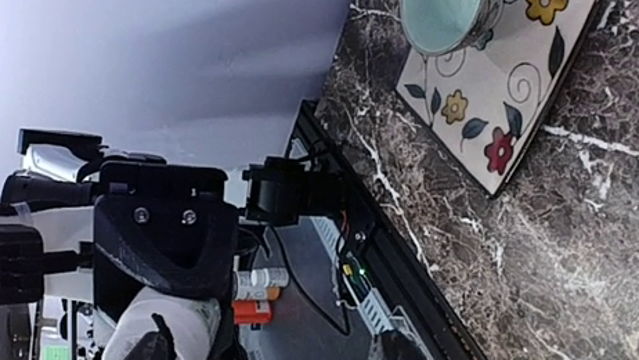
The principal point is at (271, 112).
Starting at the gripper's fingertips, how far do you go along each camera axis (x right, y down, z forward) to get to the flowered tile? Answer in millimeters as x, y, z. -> (201, -67, 328)
